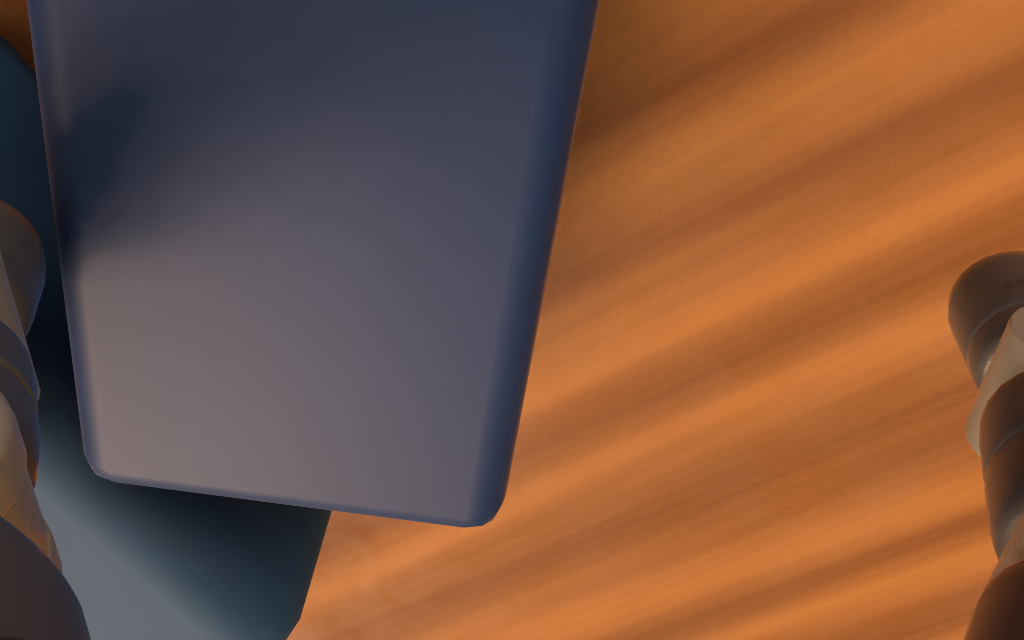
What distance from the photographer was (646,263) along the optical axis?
0.279 metres

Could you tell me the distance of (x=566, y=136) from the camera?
148 millimetres

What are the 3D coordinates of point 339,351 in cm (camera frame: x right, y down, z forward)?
(-3.2, 0.6, 16.7)

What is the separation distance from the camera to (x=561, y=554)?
344 millimetres

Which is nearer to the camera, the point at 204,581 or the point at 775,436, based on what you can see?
the point at 204,581

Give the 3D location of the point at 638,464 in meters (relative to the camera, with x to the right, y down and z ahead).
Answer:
(0.045, 0.052, 0.320)

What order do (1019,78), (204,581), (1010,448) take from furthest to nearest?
(1019,78)
(204,581)
(1010,448)

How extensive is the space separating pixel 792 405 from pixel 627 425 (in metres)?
0.056

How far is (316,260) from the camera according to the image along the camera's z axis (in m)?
0.158

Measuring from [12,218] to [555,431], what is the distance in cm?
19.9

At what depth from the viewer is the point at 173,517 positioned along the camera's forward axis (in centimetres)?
21.5

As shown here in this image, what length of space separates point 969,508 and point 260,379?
0.271 metres

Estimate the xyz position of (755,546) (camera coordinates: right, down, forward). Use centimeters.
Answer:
(9.2, 8.6, 33.8)

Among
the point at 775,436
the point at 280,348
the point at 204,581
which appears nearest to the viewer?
the point at 280,348

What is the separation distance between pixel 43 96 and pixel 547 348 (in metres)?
0.180

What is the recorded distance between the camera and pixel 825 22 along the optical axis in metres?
0.240

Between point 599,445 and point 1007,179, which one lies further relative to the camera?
point 599,445

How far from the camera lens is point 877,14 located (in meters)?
0.239

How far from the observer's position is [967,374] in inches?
11.66

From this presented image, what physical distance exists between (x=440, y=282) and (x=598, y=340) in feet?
0.464

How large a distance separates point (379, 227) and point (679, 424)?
184mm

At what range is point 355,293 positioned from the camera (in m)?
0.161

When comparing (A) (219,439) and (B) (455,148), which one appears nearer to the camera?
(B) (455,148)
